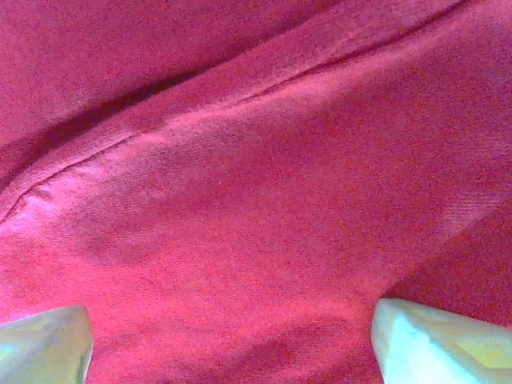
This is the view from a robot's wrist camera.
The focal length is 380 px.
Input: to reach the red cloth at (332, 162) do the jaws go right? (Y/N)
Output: Y.
